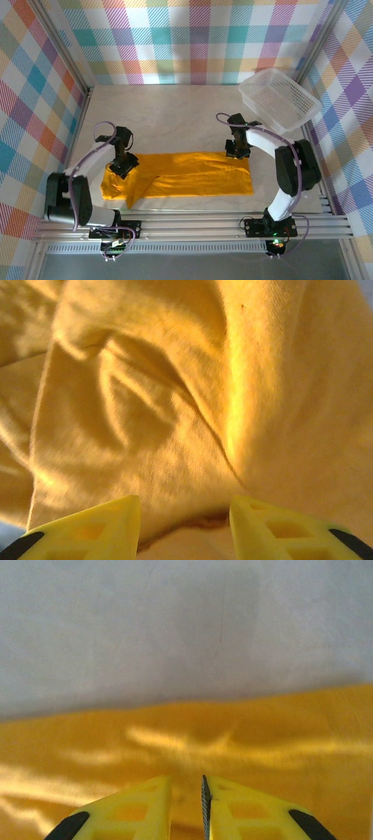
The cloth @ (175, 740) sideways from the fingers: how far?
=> Probably 0.005 m left.
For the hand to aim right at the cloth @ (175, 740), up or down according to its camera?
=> Shift up.
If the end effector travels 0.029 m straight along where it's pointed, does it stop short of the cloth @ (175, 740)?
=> nope
